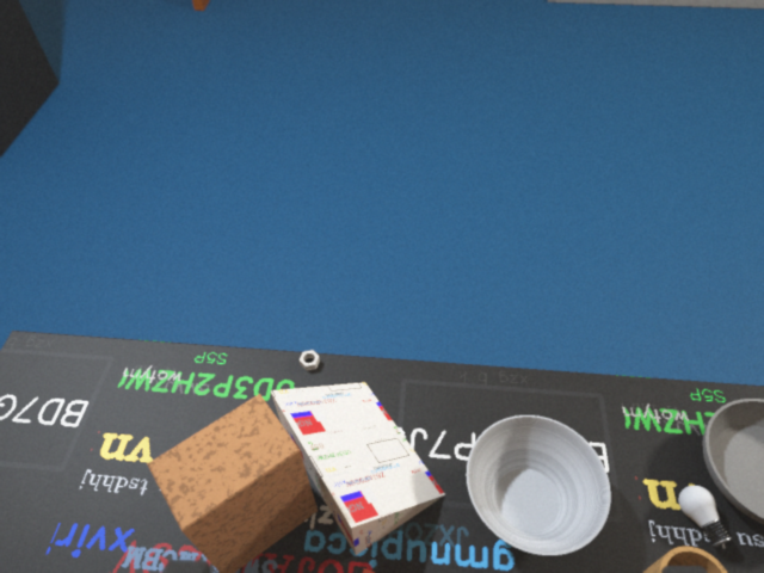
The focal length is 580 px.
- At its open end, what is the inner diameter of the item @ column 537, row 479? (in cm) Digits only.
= 8
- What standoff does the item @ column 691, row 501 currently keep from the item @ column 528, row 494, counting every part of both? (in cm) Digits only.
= 6
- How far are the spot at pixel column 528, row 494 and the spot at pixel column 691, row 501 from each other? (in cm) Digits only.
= 10
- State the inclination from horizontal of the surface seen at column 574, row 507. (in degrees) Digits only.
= 54
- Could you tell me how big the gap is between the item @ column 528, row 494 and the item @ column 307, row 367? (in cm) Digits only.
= 14
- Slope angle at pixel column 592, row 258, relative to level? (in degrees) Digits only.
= 0
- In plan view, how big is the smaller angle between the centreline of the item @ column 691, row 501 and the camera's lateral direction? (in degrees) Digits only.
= 73
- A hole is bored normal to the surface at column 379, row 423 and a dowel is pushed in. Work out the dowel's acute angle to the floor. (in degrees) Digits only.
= 51
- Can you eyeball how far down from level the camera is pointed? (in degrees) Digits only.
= 51
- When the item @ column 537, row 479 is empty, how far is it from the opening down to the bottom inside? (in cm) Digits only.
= 3
